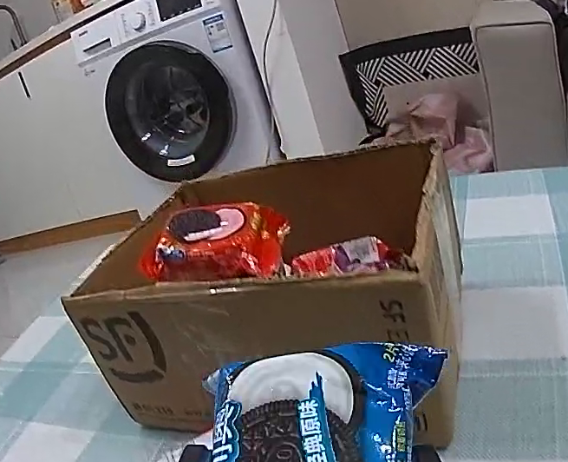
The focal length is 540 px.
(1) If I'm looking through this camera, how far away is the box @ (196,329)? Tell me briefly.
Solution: That's 27.1 centimetres.
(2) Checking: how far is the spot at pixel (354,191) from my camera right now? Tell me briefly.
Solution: Somewhere near 38.9 centimetres.
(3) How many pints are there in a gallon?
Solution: 8 pints
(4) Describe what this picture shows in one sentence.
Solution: A blue packet of cookies is in front of a cardboard box holding red snack packets on a checked tablecloth, with a washing machine in the background.
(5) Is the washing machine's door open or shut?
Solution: Shut
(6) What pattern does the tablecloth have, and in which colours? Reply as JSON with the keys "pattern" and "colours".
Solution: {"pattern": "checked", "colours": ["blue-green", "white"]}
